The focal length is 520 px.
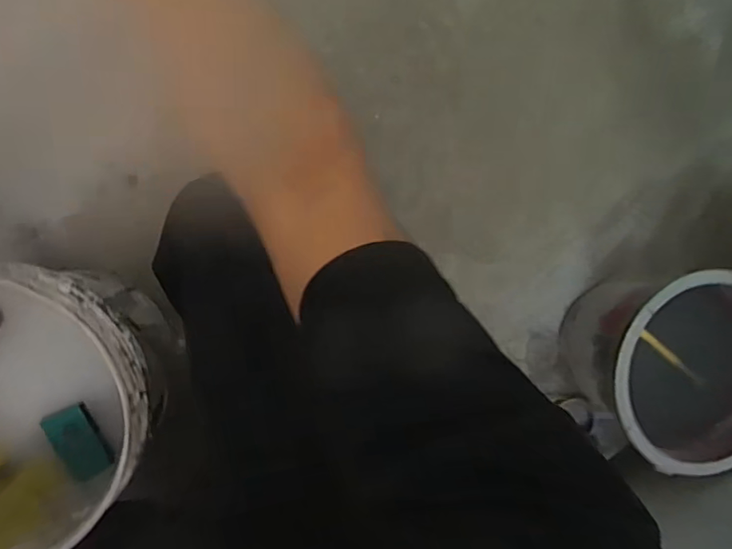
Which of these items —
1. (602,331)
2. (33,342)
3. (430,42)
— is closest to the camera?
(33,342)

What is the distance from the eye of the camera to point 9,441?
0.629 m

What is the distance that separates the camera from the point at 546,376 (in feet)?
3.125

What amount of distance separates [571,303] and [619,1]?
583mm

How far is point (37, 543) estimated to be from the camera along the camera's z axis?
538 mm

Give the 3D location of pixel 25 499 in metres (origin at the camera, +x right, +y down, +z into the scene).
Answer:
(-0.377, 0.249, 0.582)

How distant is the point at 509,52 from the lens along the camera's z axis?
2.966 ft

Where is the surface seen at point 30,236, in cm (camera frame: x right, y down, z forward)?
(-50.9, -5.8, 79.8)

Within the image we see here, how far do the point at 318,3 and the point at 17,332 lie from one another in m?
0.655

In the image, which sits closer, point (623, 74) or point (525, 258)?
point (525, 258)

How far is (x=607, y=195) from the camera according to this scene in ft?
3.105

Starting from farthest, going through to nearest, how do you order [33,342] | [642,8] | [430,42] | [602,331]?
[642,8]
[430,42]
[602,331]
[33,342]

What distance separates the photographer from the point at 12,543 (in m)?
0.533

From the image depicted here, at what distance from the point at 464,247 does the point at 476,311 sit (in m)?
0.127

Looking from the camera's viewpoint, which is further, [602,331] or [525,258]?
[525,258]

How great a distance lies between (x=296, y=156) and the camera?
29.8 cm

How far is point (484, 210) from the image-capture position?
0.876 metres

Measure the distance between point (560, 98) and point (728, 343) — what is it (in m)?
0.605

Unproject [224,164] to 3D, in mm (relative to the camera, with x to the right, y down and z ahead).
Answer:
(-86, -67, 318)

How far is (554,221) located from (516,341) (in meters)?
0.250

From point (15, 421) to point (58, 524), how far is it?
147 millimetres

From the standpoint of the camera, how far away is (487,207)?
2.864 ft
